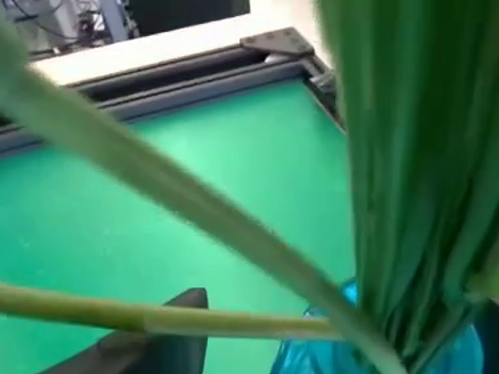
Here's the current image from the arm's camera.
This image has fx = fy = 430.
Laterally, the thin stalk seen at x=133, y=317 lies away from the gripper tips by 0.04 metres to the left.
